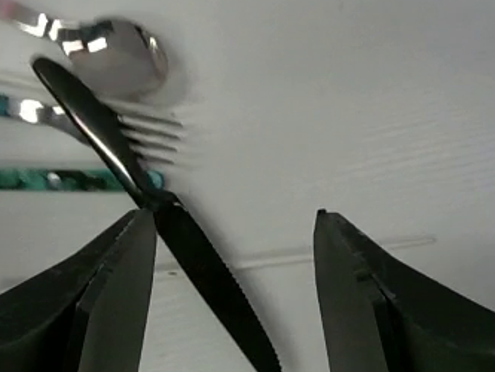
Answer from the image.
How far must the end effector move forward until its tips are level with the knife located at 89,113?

5.0 inches in the pointing direction.

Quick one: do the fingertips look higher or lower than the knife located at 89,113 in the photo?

The fingertips are lower in the photo.

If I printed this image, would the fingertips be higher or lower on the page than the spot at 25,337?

In the image, the fingertips appear higher than the spot at 25,337.

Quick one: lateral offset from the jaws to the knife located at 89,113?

Approximately 2.9 inches to the left.

